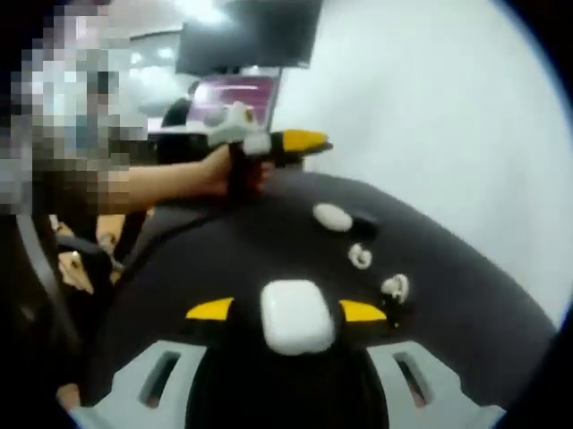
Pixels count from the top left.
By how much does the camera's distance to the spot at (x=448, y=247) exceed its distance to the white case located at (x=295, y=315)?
191 mm
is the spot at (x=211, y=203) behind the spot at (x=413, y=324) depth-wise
yes
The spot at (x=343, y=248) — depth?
230 mm
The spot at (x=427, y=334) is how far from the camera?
106 mm
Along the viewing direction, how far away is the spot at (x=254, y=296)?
137 mm
